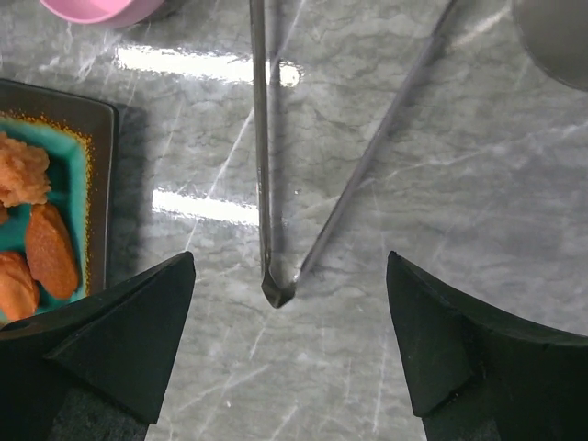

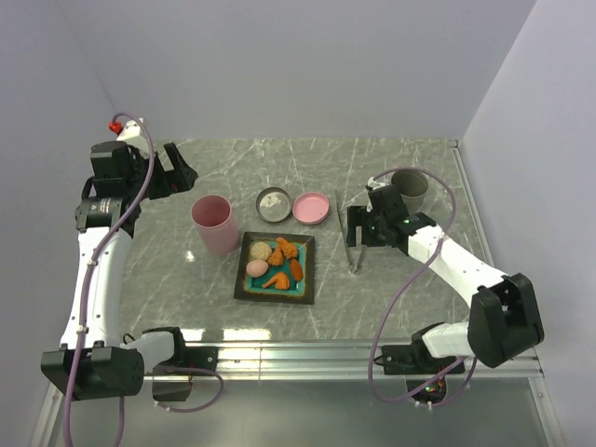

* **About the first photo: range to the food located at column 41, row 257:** 9.6 inches
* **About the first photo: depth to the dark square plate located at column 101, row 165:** 8.9 inches
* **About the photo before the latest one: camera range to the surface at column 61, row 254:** 9.6 inches
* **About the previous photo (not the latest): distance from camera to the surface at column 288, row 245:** 9.4 inches
